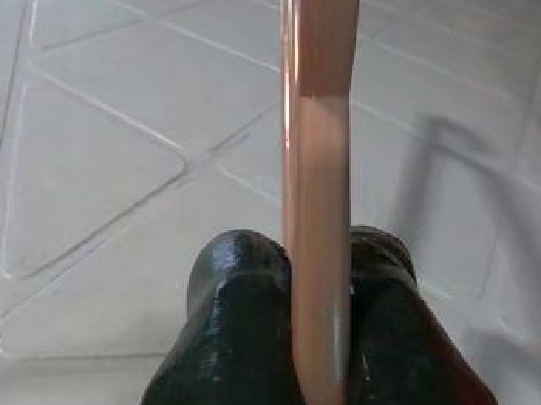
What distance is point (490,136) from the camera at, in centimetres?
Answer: Depth: 33.2 centimetres.
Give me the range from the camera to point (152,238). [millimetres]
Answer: 193 millimetres.
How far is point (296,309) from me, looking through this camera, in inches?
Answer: About 2.7 inches from the camera.
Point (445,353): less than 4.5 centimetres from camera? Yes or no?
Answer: No
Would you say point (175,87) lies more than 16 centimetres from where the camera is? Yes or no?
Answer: Yes
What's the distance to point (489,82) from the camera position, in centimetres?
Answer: Point (489,82) sits about 41.3 centimetres away.
